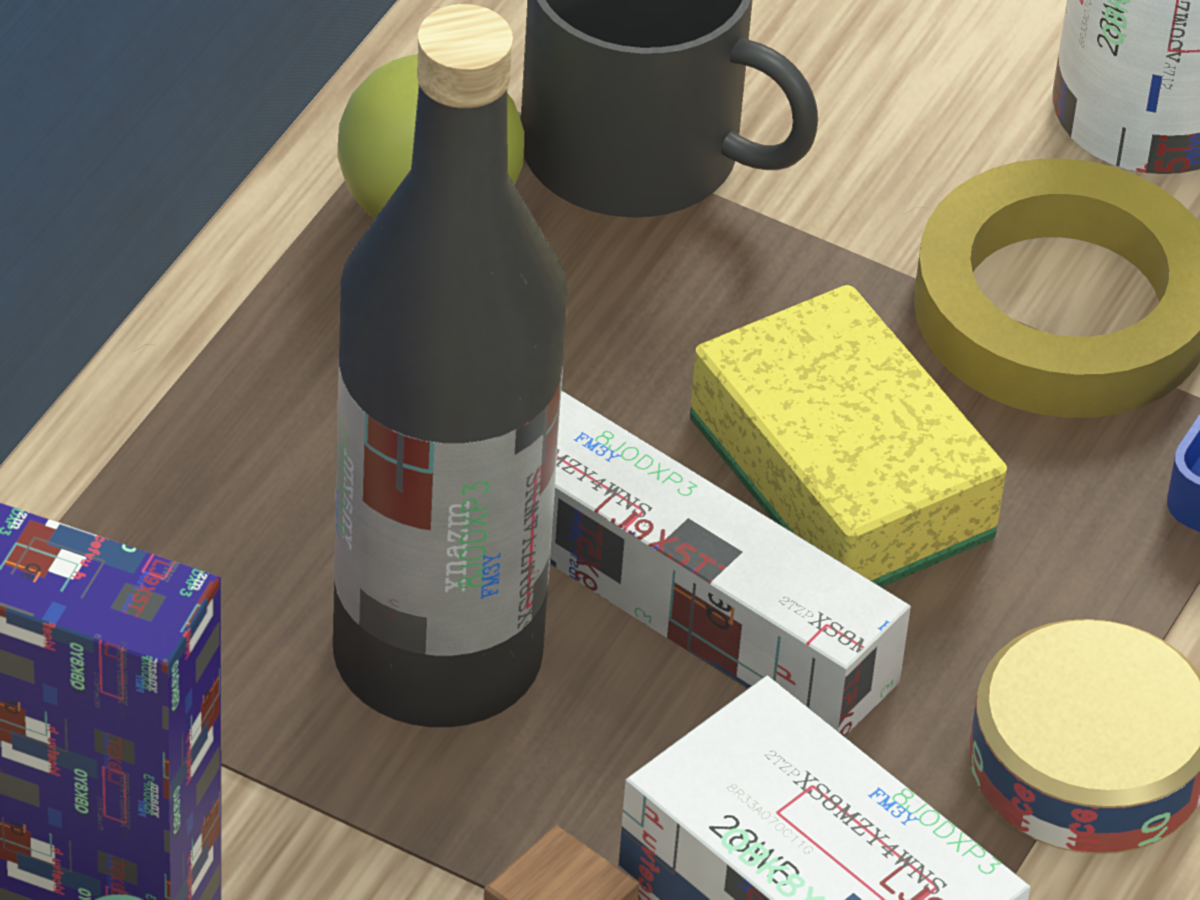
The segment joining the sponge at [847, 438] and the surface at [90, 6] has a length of 2 feet.
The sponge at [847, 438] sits 6 feet from the camera.
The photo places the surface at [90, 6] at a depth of 8 feet.
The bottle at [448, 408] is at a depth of 6 feet.
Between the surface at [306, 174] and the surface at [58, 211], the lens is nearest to the surface at [306, 174].
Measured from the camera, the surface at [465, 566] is 6 feet away.
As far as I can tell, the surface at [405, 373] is 6 feet from the camera.
